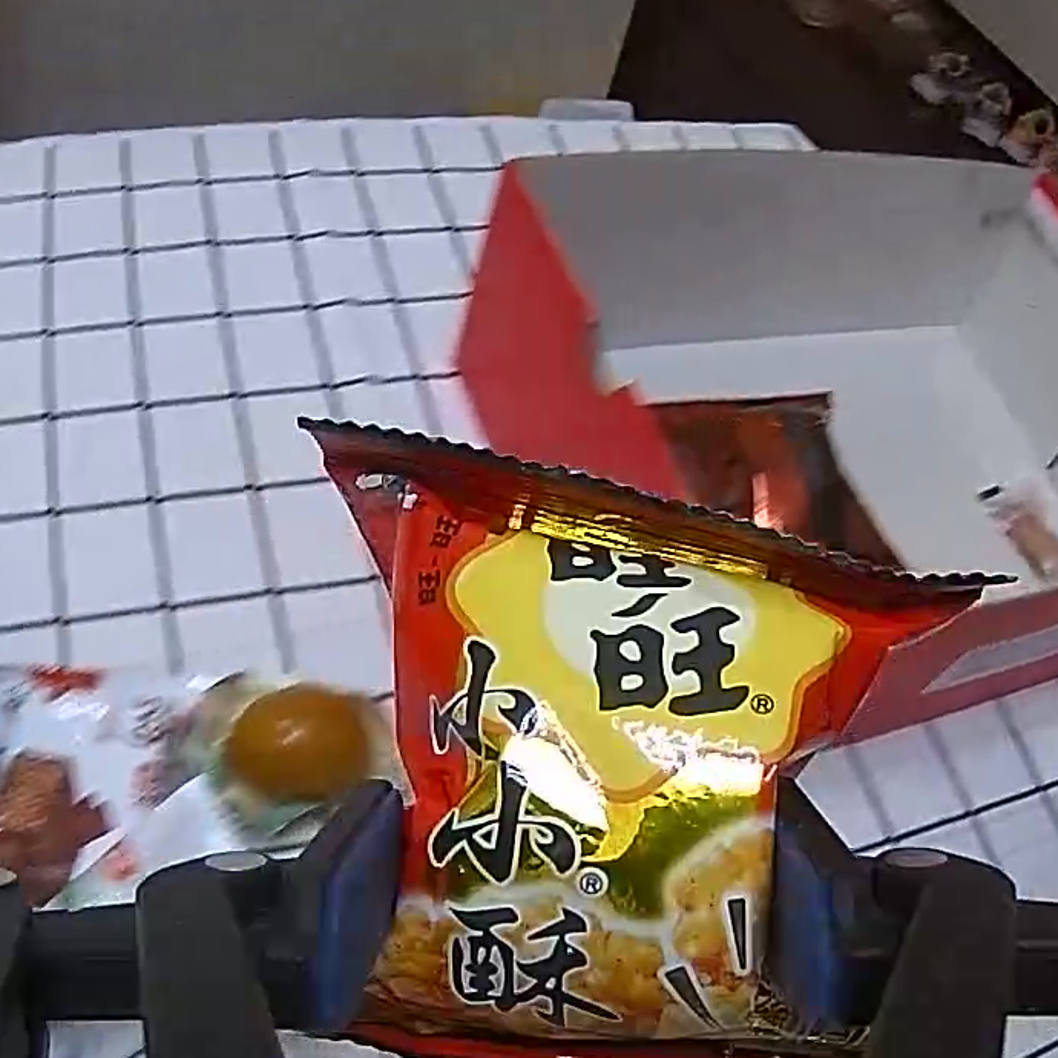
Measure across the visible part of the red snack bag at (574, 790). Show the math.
Actual span ≈ 7.2 cm
Opposite edges: (513, 1039), (647, 496)
Apparent span = √((647 - 513)² + (1039 - 496)²) = 559 px
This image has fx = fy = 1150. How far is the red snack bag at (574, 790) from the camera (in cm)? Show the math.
Distance from the camera = focal length · actual span / apparent span = 1150 · 7.2 / 559 = 14.8 cm
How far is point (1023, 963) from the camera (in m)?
0.091
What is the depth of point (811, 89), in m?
2.285
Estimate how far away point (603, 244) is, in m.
0.450
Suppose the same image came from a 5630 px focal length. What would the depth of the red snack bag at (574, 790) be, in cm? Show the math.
Distance from the camera = focal length · actual span / apparent span = 5630 · 7.2 / 559 = 72.5 cm
